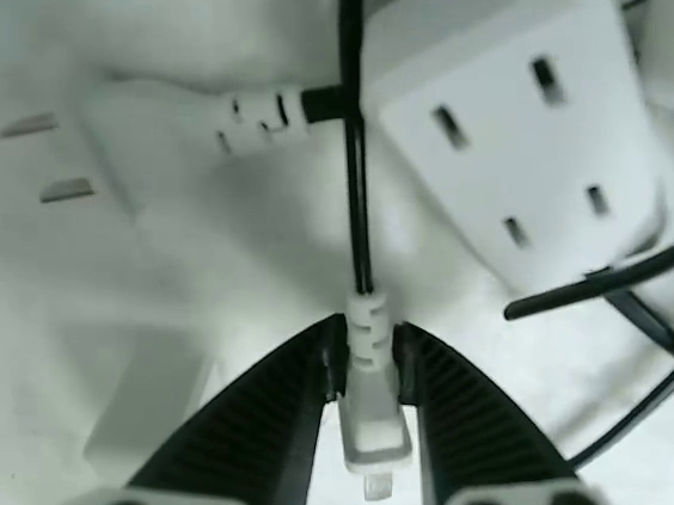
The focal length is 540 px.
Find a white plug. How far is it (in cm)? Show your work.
Pixel: (373, 423)
Opposite edges: (340, 400), (398, 393)
Span in the image = √((398 - 340)² + (400 - 393)²) = 58 px
True span ≈ 1.3 cm
Depth = focal length × true span / span in the image = 540 × 1.3 / 58 = 12.1 cm
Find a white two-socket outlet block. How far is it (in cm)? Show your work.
Pixel: (503, 86)
Opposite edges: (403, 155), (641, 98)
Span in the image = √((641 - 403)² + (155 - 98)²) = 245 px
True span ≈ 2.9 cm
Depth = focal length × true span / span in the image = 540 × 2.9 / 245 = 6.4 cm
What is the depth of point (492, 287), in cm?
11.3
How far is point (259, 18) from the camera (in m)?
0.085
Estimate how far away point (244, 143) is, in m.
0.091
